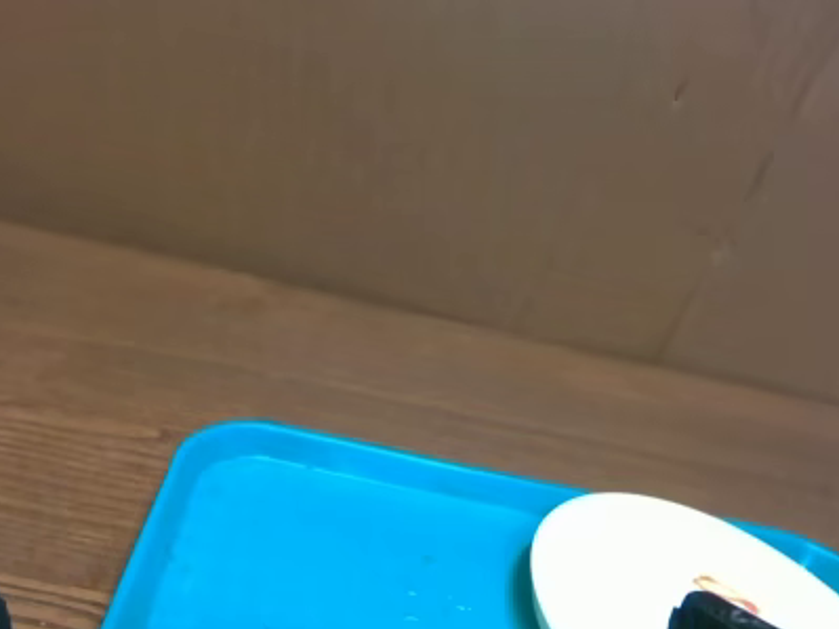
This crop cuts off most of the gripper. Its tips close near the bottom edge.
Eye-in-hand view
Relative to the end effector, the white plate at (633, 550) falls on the right.
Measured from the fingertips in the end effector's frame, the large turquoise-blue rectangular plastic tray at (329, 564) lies 0.5cm to the left, 15.3cm down and 18.7cm forward.
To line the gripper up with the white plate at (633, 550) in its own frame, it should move 16.0cm to the right and 17.3cm down.
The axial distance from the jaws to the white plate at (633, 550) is 22.1cm.
